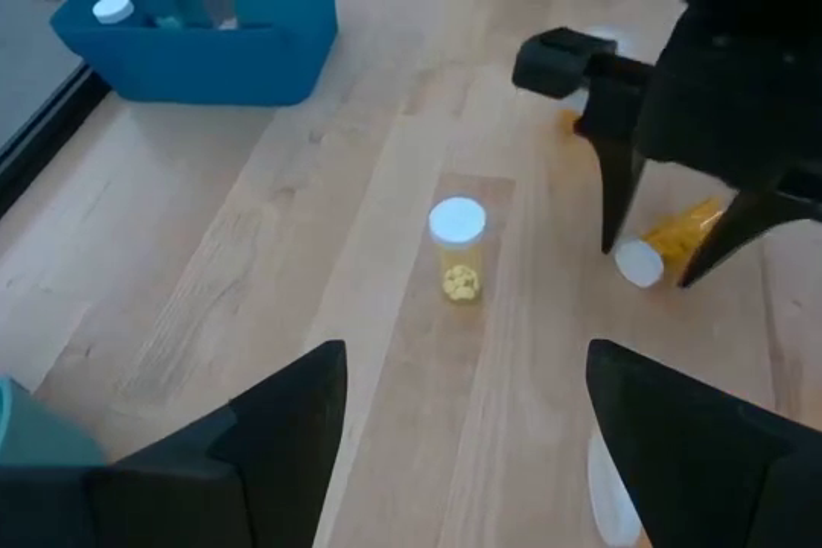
For a person standing opposite the camera and facing it, which side of the pale orange medicine bottle at pixel (x=655, y=253) is the small bottle at pixel (x=458, y=218) on from their point of view, left or right?
Options: left | right
right
If someone looked at this image through the back of the sheet, on which side of the small bottle at pixel (x=458, y=218) would they see the pale orange medicine bottle at pixel (x=655, y=253), right or left?
Options: right | left
left
